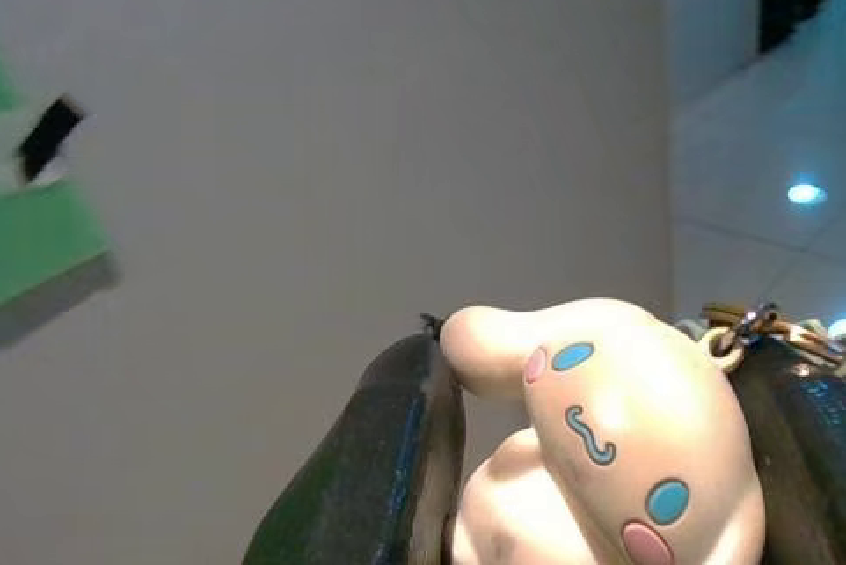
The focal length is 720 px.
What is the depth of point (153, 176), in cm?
46.3
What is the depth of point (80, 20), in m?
0.409
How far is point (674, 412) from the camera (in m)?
0.074
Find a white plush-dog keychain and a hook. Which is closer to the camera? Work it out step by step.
White plush-dog keychain: pixel (590, 477), depth: about 7.3 cm
Hook: pixel (43, 145), depth: about 41.1 cm
Compare the depths: 7.3 < 41.1
Answer: white plush-dog keychain
